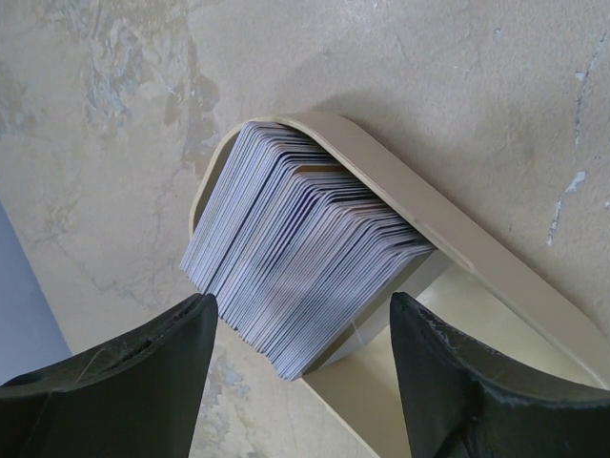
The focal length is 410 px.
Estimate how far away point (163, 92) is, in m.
0.235
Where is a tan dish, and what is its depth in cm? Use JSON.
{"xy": [526, 302], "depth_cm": 13.6}
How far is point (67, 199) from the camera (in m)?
0.325
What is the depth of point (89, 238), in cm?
32.7
